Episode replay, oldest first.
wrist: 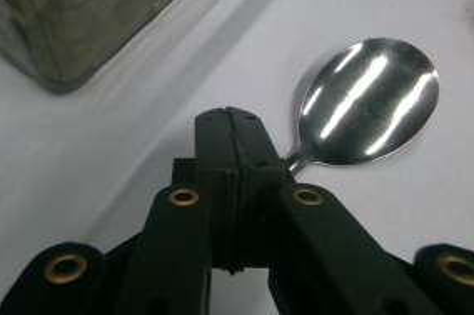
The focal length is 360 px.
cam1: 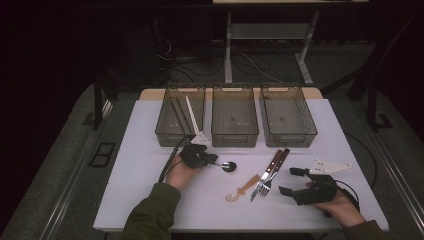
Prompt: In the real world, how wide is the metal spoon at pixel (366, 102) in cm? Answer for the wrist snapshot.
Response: around 4.3 cm

